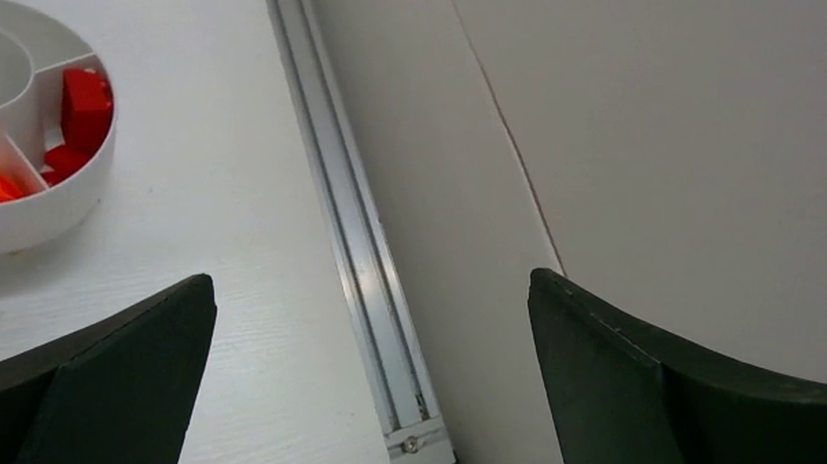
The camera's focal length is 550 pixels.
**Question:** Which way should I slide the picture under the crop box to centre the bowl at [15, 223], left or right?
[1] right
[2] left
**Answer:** [1]

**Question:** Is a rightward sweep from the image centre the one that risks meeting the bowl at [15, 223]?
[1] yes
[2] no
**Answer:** [2]

